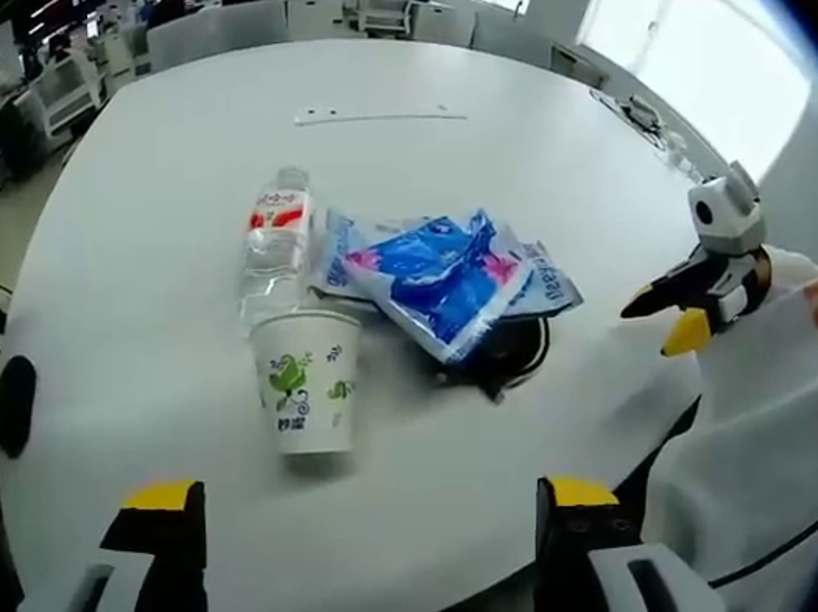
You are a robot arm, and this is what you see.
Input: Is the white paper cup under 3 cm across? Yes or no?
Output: no
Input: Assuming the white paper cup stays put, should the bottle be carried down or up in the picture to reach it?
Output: down
